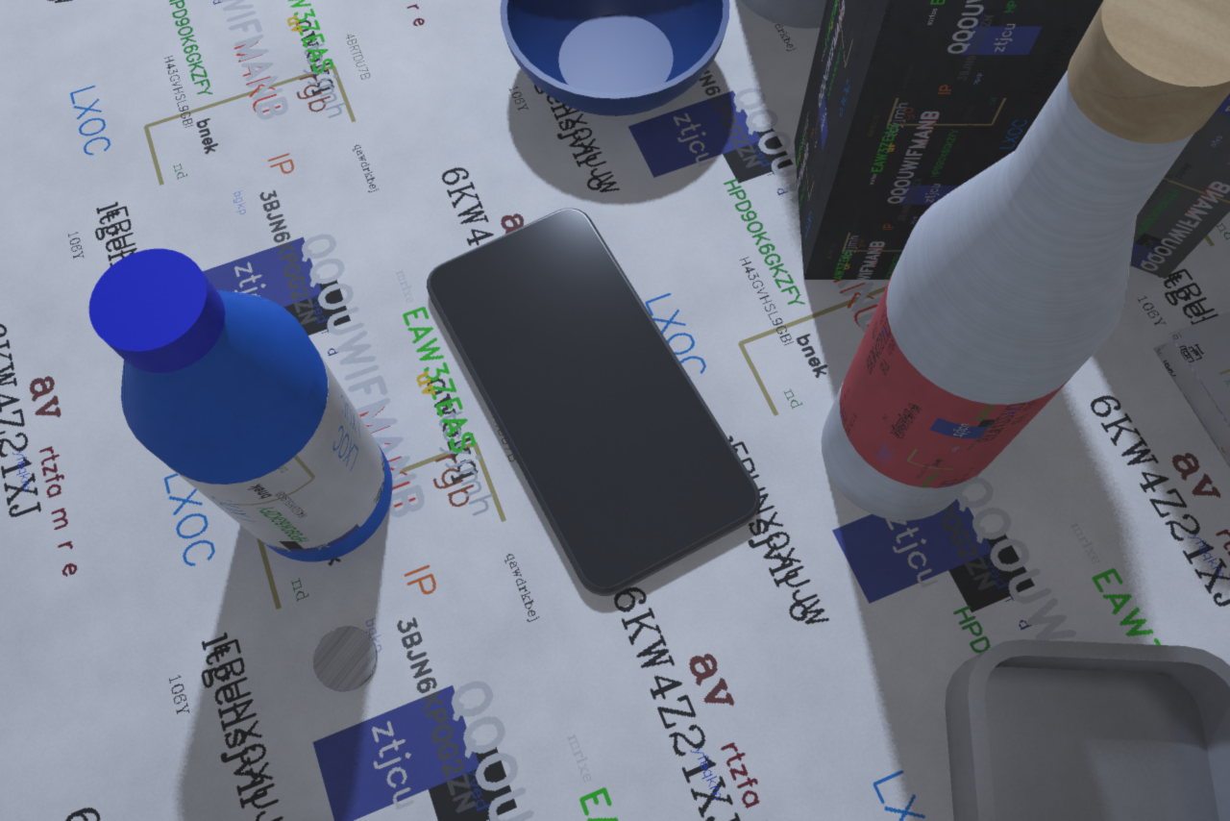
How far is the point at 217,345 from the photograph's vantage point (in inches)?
10.86

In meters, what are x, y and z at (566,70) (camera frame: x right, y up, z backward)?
(-0.023, 0.160, -0.481)

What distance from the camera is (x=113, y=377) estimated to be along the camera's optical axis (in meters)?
0.43

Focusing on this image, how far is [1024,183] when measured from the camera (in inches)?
9.31

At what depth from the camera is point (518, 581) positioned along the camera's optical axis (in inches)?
15.41

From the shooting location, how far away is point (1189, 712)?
0.37 m

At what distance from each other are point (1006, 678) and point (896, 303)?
0.531 feet

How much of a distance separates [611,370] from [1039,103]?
18.3cm

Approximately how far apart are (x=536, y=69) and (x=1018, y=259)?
258mm

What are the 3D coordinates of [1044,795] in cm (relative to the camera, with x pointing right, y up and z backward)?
(14.9, -13.4, -35.6)

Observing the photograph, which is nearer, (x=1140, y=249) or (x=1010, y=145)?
(x=1010, y=145)

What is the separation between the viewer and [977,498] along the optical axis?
0.40 meters

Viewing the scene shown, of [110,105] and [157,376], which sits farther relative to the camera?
[110,105]

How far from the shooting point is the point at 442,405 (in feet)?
1.38

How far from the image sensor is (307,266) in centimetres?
44.7

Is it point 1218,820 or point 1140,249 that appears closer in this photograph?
point 1218,820

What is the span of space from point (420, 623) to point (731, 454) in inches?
5.35
